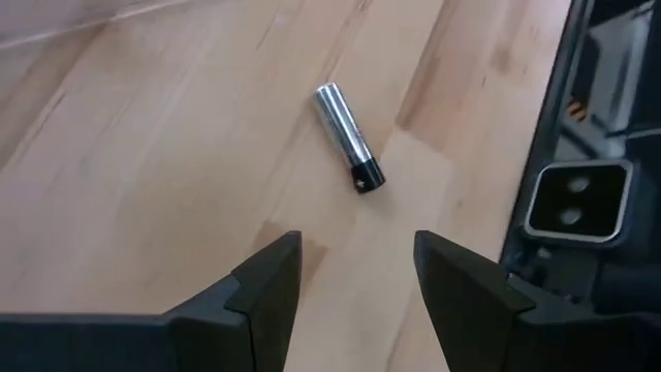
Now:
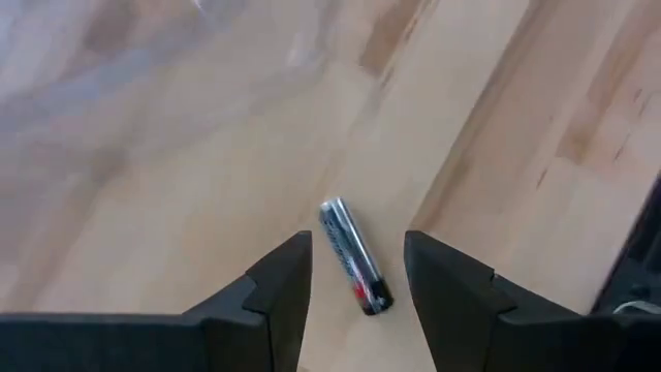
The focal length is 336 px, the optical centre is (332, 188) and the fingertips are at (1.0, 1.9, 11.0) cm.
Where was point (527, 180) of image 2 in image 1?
[475, 83]
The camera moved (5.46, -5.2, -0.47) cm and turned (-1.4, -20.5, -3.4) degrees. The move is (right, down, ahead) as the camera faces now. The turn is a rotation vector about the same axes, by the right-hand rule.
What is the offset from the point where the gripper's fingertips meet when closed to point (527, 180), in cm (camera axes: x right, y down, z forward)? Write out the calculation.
Same point in image 1: (475, 83)
Lens distortion: small
Without the rotation = (475, 83) rotated by (1.4, 20.5, 3.4) degrees = (663, 59)
Disparity in x = 663 - 527 = 136 px
Pixels from centre = 663 - 332 = 331 px
Depth = (focal length * move right - pixels from centre * move ahead) / disparity = (336 * 5.46 - 331 * (-0.47)) / 136 = (1834.56 - (-155.57)) / 136 = 1990.13 / 136 = 14.6 cm
Right of the camera = (x - centre x) * depth / focal length = (527 - 332) * 14.6 / 336 = 8.5 cm
Down from the camera = (y - centre y) * depth / focal length = (180 - 188) * 14.6 / 336 = -0.3 cm
From the fingertips = (right, down, depth) - fingertips = (8.5, -0.3, 14.6) - (1.0, 1.9, 11.0) = (7.5, -2.2, 3.6) cm
Is that point where the fingertips would close? no
